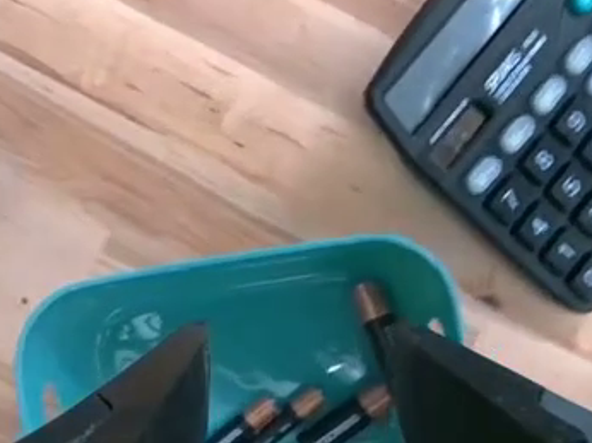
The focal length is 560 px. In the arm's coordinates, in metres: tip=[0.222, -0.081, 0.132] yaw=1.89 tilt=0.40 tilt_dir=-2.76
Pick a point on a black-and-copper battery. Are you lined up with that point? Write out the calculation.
Black-and-copper battery: at (365, 409)
Where the gripper would land: (290, 304)
Offset right in the picture ≈ 0.032 m
Offset up in the picture ≈ -0.046 m
Picture right, in the arm's axes = (cos(yaw), sin(yaw)) = (cos(1.89), sin(1.89)) = (-0.314, 0.949)
Picture up, in the arm's axes = (-sin(yaw), cos(yaw)) = (-0.949, -0.314)
Move = offset right · picture right + offset up · picture up = 0.032 · (-0.314, 0.949) + (-0.046) · (-0.949, -0.314) = (0.034, 0.045) m
Goal = tip + move = (0.222, -0.081) + (0.034, 0.045) = (0.256, -0.036) m
Distance to move = √(0.034² + 0.045²) = 0.056 m
Lined up (within 0.02 m)? 0.056 ≥ 0.02, so no
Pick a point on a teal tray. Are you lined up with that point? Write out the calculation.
Teal tray: at (269, 296)
Where the gripper would land: (290, 304)
Offset right in the picture ≈ -0.009 m
Offset up in the picture ≈ 0.003 m
Picture right, in the arm's axes = (cos(yaw), sin(yaw)) = (cos(1.89), sin(1.89)) = (-0.314, 0.949)
Picture up, in the arm's axes = (-sin(yaw), cos(yaw)) = (-0.949, -0.314)
Move = offset right · picture right + offset up · picture up = -0.009 · (-0.314, 0.949) + 0.003 · (-0.949, -0.314) = (0.000, -0.009) m
Goal = tip + move = (0.222, -0.081) + (0.000, -0.009) = (0.222, -0.090) m
Distance to move = √(0.000² + (-0.009)²) = 0.009 m
Lined up (within 0.02 m)? 0.009 < 0.02, so yes
